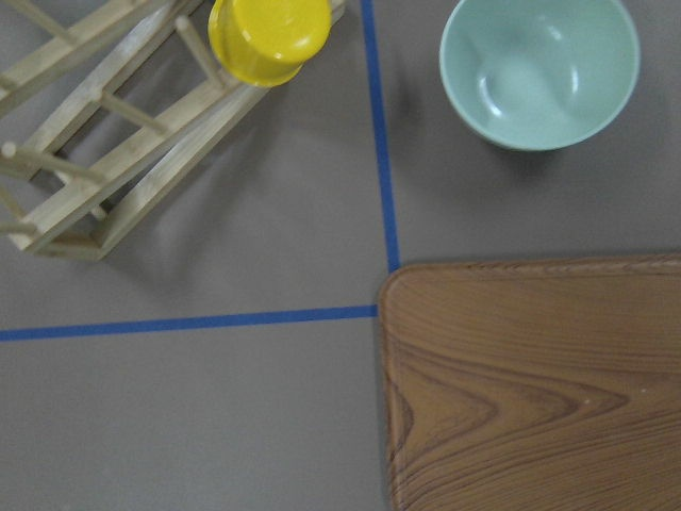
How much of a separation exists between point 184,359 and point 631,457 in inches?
14.04

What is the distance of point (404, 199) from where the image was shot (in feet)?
1.326

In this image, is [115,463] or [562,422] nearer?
[562,422]

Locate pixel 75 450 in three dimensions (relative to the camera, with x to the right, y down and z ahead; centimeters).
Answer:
(-23.1, 16.7, 42.8)

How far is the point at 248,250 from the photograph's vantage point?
417 millimetres

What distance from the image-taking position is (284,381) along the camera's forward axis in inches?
16.11

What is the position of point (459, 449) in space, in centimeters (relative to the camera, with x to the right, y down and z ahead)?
(9.0, 14.6, 37.8)

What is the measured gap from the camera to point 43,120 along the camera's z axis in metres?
0.443

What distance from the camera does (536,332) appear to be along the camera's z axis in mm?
375

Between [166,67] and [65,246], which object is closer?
[65,246]

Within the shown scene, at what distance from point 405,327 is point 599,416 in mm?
156

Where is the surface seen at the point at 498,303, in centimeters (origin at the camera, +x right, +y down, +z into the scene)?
(12.1, 3.5, 37.9)

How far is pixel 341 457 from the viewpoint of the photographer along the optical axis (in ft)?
1.314

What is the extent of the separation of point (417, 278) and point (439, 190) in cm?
7.5

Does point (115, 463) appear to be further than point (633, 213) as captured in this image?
Yes

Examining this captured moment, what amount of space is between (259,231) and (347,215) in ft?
0.249

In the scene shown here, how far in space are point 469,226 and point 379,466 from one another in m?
0.206

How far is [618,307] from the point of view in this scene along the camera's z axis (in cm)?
36.9

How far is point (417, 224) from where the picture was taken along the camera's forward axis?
1.319ft

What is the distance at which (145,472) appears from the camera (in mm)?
420
